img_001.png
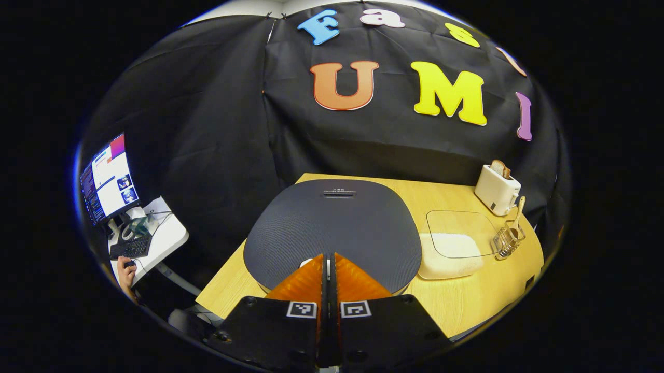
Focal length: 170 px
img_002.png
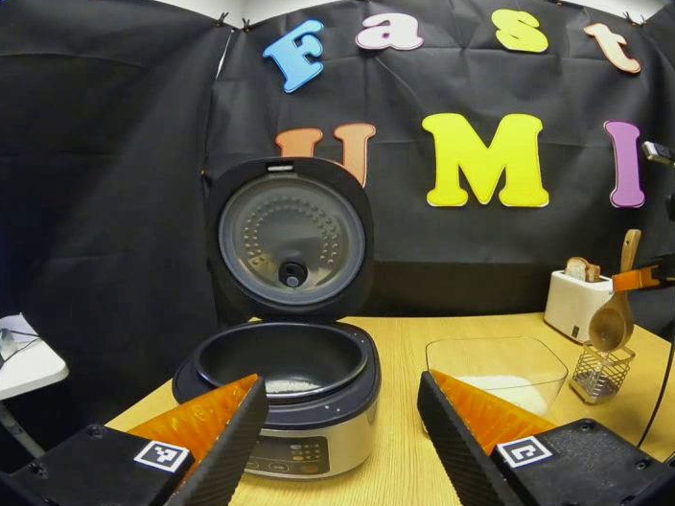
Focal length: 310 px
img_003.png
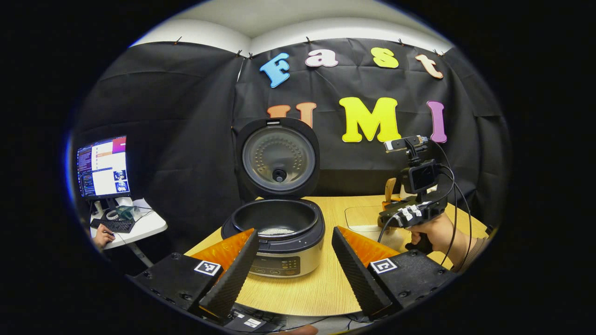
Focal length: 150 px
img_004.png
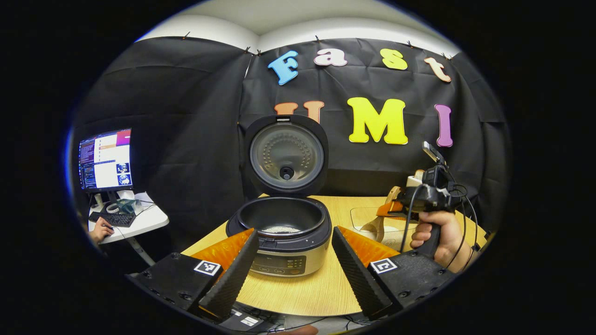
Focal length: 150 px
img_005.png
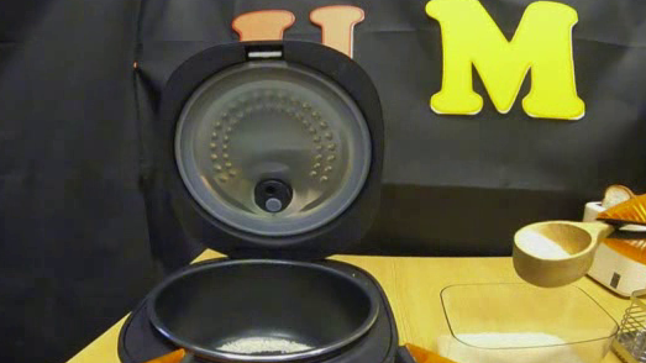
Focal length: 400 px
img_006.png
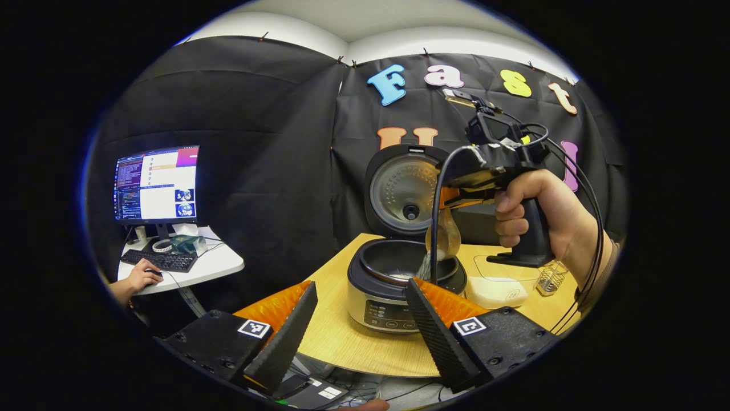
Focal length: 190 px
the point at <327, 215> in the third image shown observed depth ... 0.582 metres
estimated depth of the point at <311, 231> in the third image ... 0.249 metres
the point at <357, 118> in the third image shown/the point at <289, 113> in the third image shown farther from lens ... The point at <289, 113> in the third image shown
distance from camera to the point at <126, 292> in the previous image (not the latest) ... 0.873 metres
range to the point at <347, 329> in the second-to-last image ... 0.319 metres
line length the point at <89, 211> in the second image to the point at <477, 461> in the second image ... 0.938 metres
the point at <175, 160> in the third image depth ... 0.618 metres
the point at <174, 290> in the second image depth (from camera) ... 0.854 metres
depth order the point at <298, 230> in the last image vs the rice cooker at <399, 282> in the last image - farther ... The point at <298, 230> in the last image
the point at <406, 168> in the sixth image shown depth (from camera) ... 0.358 metres
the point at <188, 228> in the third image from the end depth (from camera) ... 0.659 metres
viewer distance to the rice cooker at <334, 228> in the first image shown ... 0.179 metres
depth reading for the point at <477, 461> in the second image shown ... 0.062 metres
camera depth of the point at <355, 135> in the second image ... 0.808 metres
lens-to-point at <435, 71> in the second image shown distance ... 0.689 metres
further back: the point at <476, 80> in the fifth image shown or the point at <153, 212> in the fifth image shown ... The point at <153, 212> in the fifth image shown
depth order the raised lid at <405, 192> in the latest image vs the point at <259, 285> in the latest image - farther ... The point at <259, 285> in the latest image
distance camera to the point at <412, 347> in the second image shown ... 0.609 metres
